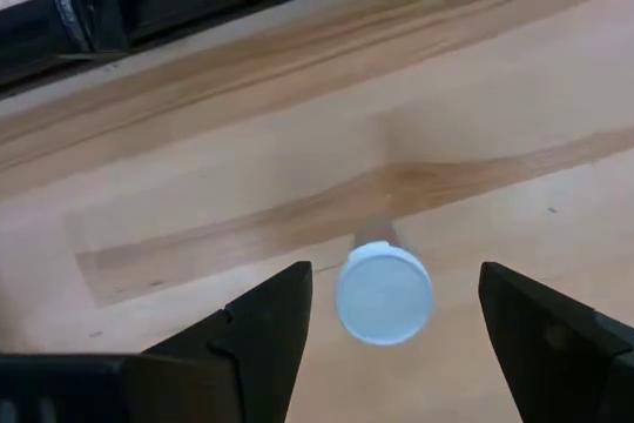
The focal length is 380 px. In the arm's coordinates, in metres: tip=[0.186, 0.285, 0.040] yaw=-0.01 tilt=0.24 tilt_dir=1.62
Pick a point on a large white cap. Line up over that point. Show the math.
Large white cap: at (383, 295)
Where the gripper would land: (403, 280)
Error right in the picture ≈ -0.006 m
Error up in the picture ≈ 0.000 m
Picture right, in the arm's axes = (cos(yaw), sin(yaw)) = (cos(-0.01), sin(-0.01)) = (1.000, -0.010)
Picture up, in the arm's axes = (-sin(yaw), cos(yaw)) = (0.010, 1.000)
Move = error right × picture right + error up × picture up = -0.006 × (1.000, -0.010) + 0.000 × (0.010, 1.000) = (-0.006, 0.000) m
Target = tip + move = (0.186, 0.285) + (-0.006, 0.000) = (0.180, 0.285) m
Distance to move = √((-0.006)² + 0.000²) = 0.006 m
Lined up already (within 0.02 m)? 0.006 < 0.02, so yes
